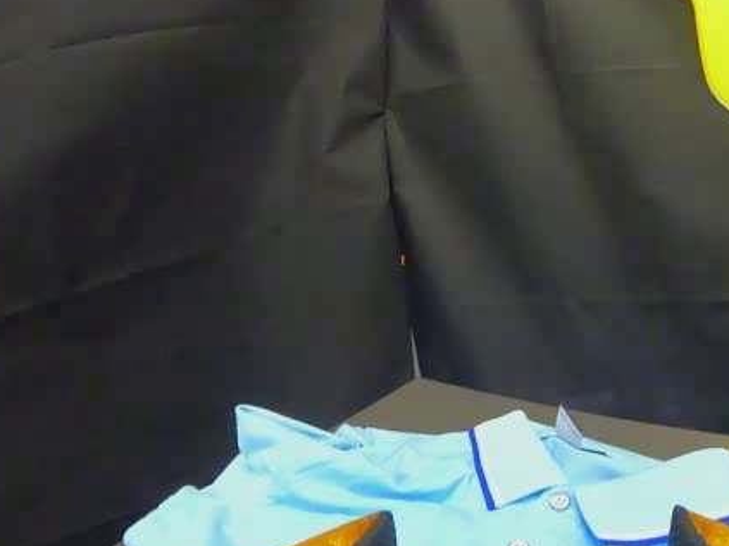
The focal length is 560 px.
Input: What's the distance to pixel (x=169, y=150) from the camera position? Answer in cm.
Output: roughly 71.4 cm
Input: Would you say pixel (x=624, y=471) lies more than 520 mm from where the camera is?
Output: nope
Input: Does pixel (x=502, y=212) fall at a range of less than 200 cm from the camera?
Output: yep
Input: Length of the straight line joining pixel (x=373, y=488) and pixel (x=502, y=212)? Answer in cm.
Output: roughly 62.8 cm
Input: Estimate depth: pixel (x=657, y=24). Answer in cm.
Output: roughly 66.3 cm
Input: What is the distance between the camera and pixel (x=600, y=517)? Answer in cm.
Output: roughly 19.8 cm
